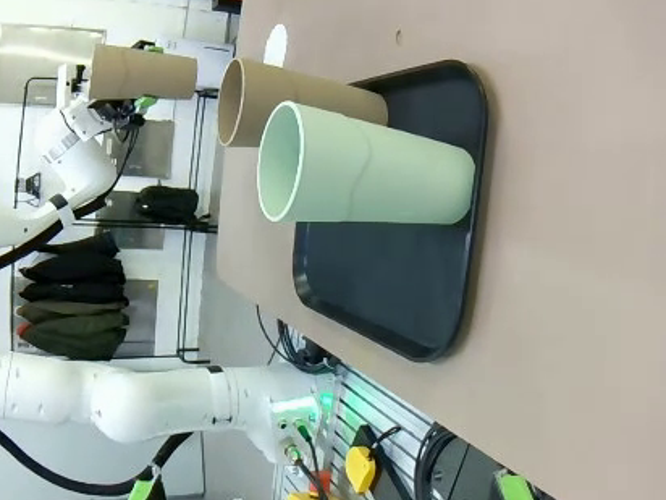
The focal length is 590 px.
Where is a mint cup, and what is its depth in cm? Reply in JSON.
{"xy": [330, 167], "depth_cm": 38.2}
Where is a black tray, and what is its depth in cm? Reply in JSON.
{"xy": [392, 280], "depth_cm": 56.7}
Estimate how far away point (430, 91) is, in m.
0.503
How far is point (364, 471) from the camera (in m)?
0.838
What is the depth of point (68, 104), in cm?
88.0
